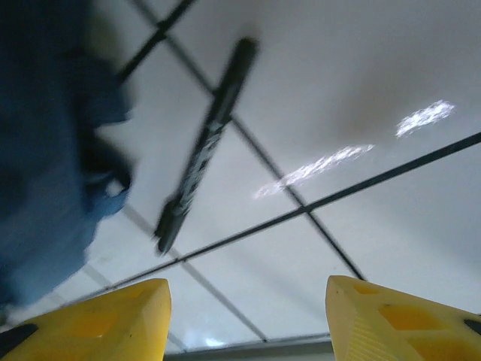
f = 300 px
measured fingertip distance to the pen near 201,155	2.7 in.
